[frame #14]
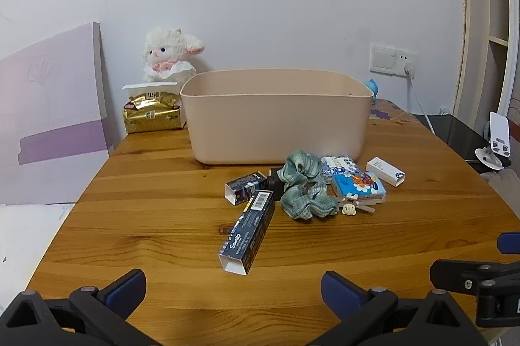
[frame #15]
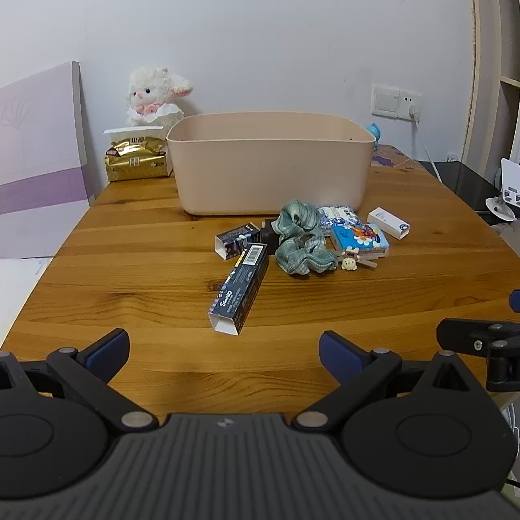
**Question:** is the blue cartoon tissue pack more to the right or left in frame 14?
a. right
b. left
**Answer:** a. right

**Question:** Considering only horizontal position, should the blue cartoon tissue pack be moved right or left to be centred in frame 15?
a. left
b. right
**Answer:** a. left

